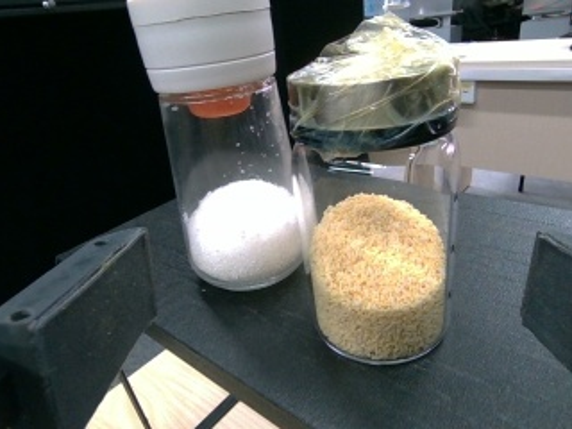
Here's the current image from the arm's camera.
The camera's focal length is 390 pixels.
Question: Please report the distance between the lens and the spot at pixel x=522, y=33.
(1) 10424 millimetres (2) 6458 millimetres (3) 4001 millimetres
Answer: 3

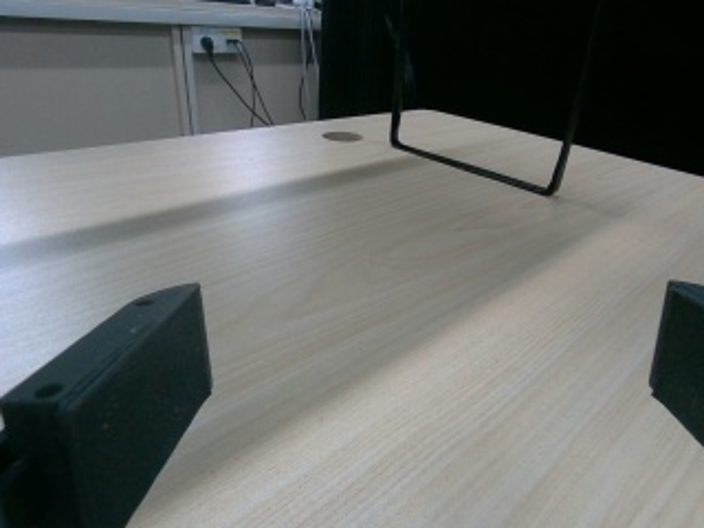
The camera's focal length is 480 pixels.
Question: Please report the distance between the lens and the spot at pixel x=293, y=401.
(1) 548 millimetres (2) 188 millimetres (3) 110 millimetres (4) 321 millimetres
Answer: 2

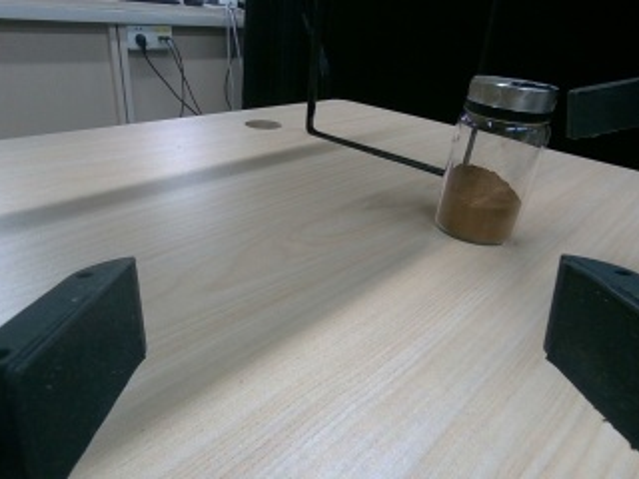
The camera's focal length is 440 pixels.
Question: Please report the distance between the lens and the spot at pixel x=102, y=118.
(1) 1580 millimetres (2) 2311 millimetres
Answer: 1

